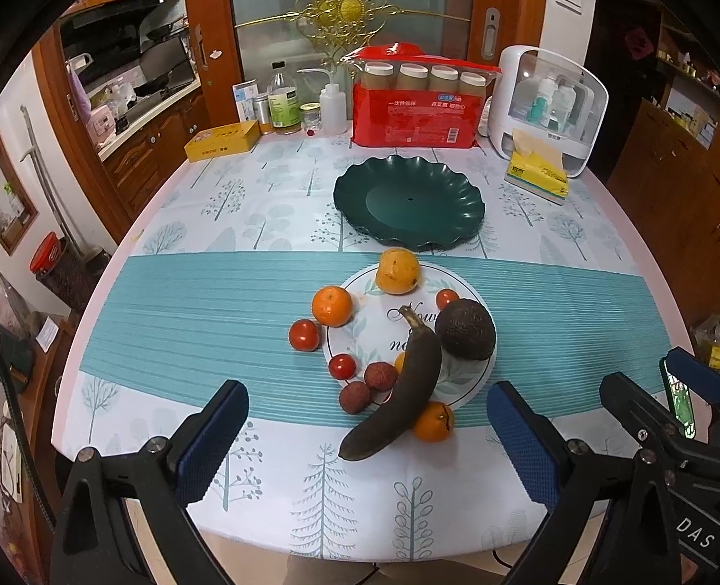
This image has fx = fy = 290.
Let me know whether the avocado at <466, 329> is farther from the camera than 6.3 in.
yes
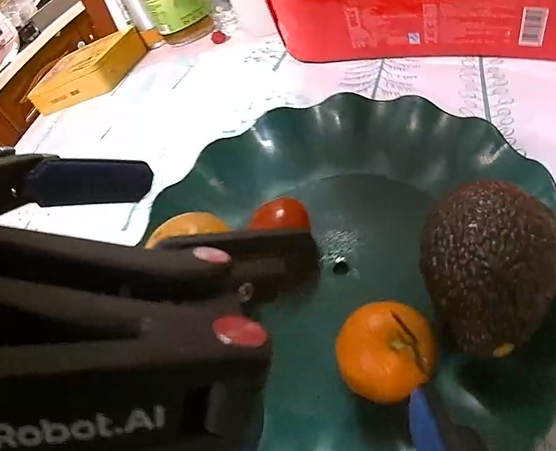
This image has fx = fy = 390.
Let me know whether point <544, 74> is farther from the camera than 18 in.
no
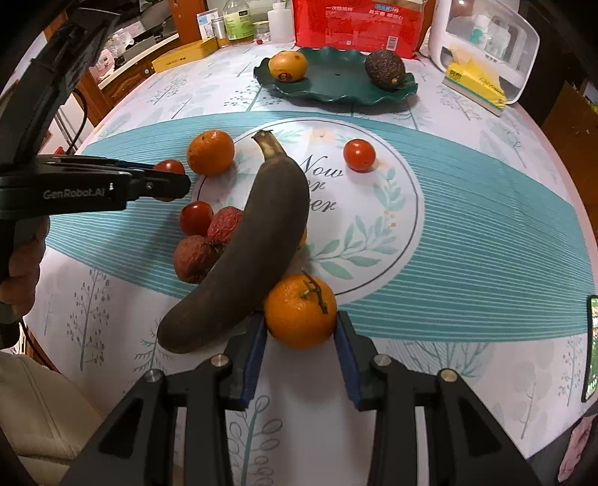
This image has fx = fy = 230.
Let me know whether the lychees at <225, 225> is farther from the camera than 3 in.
yes
